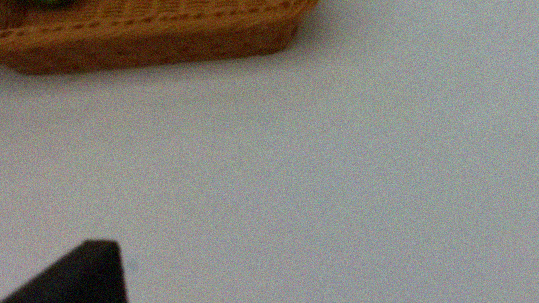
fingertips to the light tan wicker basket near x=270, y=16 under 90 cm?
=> yes
